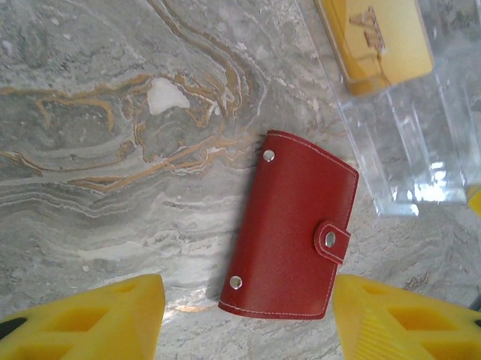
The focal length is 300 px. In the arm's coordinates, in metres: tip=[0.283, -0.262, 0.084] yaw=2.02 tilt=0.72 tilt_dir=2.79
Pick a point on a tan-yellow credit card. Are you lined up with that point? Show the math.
Tan-yellow credit card: at (383, 37)
Where the gripper would land if lowered vertically: (175, 251)
Error right in the picture ~ 0.122 m
Error up in the picture ~ 0.128 m
Picture right, in the arm's axes = (cos(yaw), sin(yaw)) = (cos(2.02), sin(2.02)) = (-0.434, 0.901)
Picture up, in the arm's axes = (-sin(yaw), cos(yaw)) = (-0.901, -0.434)
Move = error right * picture right + error up * picture up = 0.122 * (-0.434, 0.901) + 0.128 * (-0.901, -0.434) = (-0.168, 0.054) m
Target = tip + move = (0.283, -0.262) + (-0.168, 0.054) = (0.115, -0.208) m
Distance to move = sqrt((-0.168)**2 + 0.054**2) = 0.176 m
Lined up (within 0.02 m)? 0.176 >= 0.02, so no
